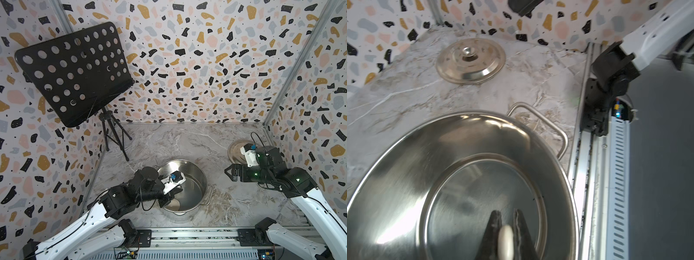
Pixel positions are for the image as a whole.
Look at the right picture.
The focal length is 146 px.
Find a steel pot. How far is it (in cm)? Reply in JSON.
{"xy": [397, 194], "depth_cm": 22.6}
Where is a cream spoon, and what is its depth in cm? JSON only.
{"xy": [506, 241], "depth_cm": 7.4}
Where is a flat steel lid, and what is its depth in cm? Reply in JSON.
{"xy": [470, 60], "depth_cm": 53.0}
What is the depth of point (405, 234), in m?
0.25
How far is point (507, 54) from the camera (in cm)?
56.9
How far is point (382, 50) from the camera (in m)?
0.55
